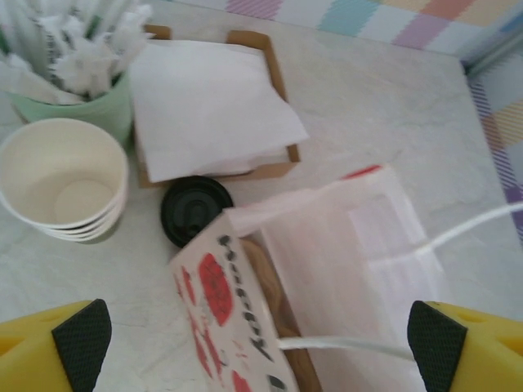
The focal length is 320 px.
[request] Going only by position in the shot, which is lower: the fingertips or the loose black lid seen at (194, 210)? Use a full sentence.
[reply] In the shot, the fingertips appear lower than the loose black lid seen at (194, 210).
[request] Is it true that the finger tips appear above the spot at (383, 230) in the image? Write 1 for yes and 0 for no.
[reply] 0.
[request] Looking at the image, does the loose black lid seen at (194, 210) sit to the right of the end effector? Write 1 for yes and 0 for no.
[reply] 0
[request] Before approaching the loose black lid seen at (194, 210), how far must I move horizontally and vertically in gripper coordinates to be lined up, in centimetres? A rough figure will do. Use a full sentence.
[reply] To line the gripper up with the loose black lid seen at (194, 210) in its own frame, it should move 8 centimetres to the left and 12 centimetres down.
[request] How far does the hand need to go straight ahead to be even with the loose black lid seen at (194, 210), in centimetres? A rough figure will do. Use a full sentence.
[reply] Measured along the approach axis, the fingertips are short of the loose black lid seen at (194, 210) by 29 centimetres.
